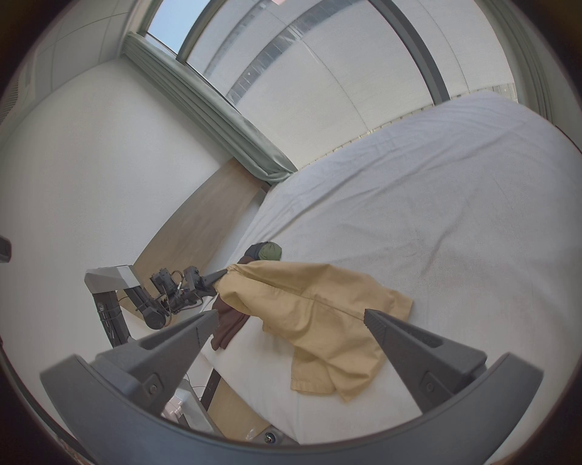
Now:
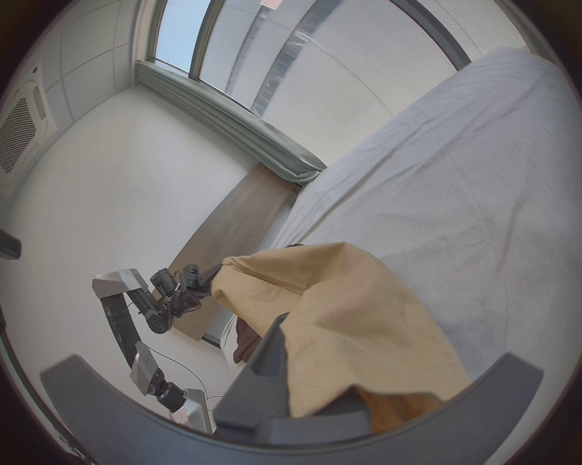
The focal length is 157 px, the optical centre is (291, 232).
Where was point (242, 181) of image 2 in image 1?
[214, 175]
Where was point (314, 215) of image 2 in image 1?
[284, 216]
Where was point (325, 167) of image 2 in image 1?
[295, 170]
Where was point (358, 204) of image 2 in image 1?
[325, 213]
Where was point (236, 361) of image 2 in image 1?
[215, 348]
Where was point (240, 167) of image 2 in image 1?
[213, 160]
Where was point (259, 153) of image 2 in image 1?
[235, 148]
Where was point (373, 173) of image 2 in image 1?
[340, 187]
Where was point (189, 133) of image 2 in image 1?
[165, 117]
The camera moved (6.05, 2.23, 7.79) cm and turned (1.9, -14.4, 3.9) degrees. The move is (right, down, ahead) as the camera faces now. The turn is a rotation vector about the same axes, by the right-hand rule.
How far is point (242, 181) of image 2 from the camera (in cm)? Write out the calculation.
Same point in image 1: (214, 175)
Lens distortion: too large to triangulate
Estimated depth ≈ 122.8 cm
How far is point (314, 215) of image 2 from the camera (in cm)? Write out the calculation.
Same point in image 1: (284, 216)
Lens distortion: small
Without the rotation = (284, 216) rotated by (-1.9, 14.4, -3.9) degrees = (323, 220)
Disparity in x = 323 - 314 = 9 px, too small to triangulate
Estimated depth ≈ 78.9 cm
